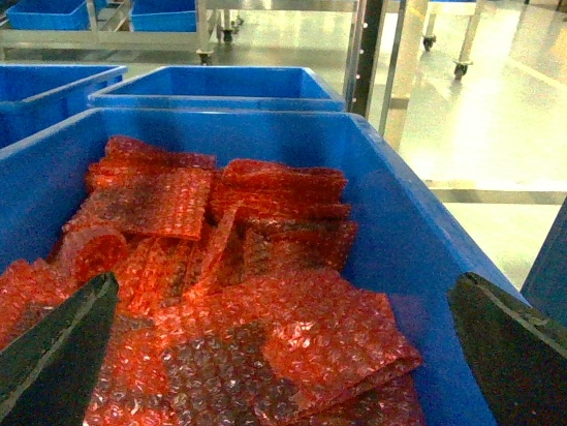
Along the tool axis, the big blue bin near 12,198 sits beyond the tool tip by 22.4 cm.
Laterally, the big blue bin near 12,198 lies away from the gripper tips by 21.0 cm left.
